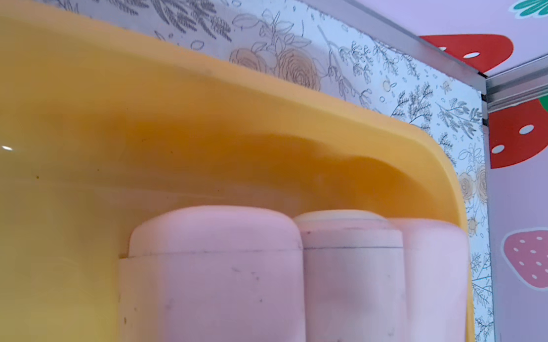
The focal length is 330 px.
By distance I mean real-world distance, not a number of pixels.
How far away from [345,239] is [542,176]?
0.412m

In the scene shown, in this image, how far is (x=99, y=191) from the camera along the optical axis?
0.156 metres

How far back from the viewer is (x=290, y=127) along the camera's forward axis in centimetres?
16.0

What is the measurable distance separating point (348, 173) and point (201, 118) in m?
0.113

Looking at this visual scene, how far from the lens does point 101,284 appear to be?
149 millimetres

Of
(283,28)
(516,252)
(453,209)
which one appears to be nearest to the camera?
(453,209)

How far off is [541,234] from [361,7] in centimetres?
32.9

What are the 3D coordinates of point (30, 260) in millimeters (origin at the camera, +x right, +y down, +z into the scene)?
(-105, 36, 136)

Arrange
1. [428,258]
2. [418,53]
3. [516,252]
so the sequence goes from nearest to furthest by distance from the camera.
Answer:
1. [428,258]
2. [418,53]
3. [516,252]

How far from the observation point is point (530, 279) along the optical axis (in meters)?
0.402

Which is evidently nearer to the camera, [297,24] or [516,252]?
[297,24]

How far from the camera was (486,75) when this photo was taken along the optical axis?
452mm

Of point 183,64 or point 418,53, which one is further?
point 418,53

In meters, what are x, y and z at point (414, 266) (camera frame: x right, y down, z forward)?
(0.066, 0.043, 0.156)

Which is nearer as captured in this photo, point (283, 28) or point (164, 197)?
point (164, 197)

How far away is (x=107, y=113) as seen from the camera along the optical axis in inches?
5.39

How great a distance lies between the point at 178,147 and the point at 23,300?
91mm

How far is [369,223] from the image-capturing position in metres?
0.132

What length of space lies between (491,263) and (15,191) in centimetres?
42.8

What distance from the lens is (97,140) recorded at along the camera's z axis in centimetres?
15.1

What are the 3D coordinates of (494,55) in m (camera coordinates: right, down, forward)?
(0.251, -0.120, 0.408)

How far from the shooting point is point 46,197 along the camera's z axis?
144 millimetres

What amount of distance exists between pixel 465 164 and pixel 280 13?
243 millimetres
